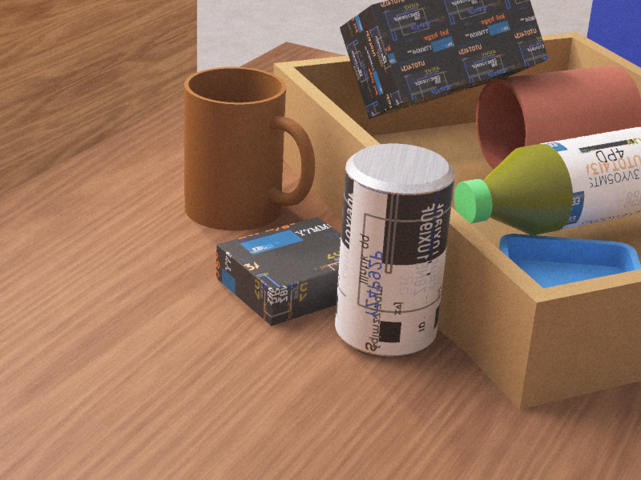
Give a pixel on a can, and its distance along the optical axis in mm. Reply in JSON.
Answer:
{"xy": [393, 249], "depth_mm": 725}

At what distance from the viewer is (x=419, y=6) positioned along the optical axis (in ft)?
3.026

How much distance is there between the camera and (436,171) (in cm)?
72.6

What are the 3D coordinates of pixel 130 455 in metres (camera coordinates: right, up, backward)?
(-0.105, -0.119, -0.669)

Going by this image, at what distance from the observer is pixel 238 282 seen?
0.815 meters

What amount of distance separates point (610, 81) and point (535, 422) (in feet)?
1.228

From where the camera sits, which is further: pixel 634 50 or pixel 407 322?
pixel 634 50

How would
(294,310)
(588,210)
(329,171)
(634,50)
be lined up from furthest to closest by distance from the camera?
(634,50), (329,171), (588,210), (294,310)

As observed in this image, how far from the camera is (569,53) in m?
1.113

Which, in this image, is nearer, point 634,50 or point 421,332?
point 421,332

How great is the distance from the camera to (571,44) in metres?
1.109

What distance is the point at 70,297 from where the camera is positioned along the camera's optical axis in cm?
81.1

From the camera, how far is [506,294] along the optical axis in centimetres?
71.9

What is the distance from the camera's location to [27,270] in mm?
838

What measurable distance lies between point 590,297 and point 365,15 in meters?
0.321

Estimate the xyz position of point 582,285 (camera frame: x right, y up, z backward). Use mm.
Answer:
(153, -26, -710)

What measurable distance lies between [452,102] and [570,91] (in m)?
0.143

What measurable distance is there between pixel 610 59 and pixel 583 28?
10.557 ft

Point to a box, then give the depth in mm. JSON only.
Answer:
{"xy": [437, 48], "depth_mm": 925}
